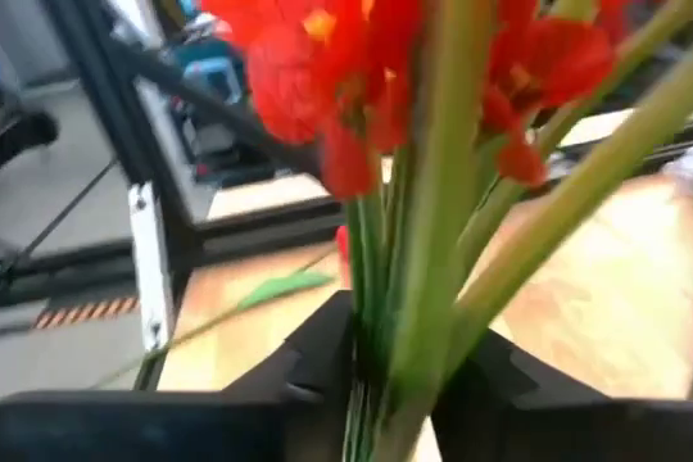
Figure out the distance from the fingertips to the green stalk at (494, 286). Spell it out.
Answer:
Forty-three millimetres.
